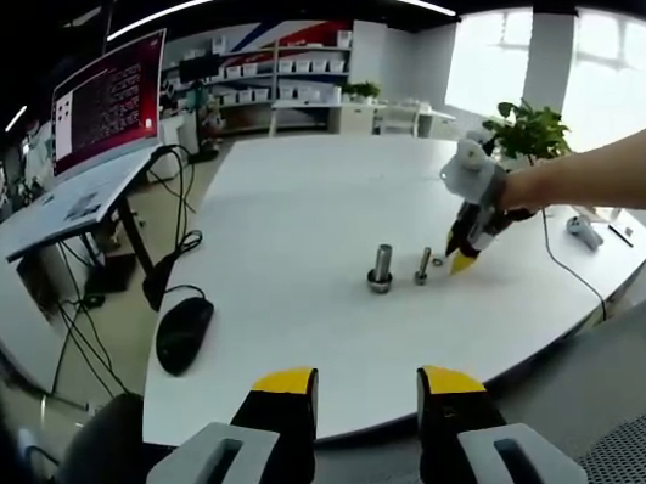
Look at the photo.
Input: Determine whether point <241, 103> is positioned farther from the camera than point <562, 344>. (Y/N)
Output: Y
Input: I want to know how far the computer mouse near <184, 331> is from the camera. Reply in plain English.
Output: Relative to the camera, the computer mouse near <184, 331> sits at a depth of 267 mm.
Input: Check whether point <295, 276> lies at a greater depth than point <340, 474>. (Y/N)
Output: Y
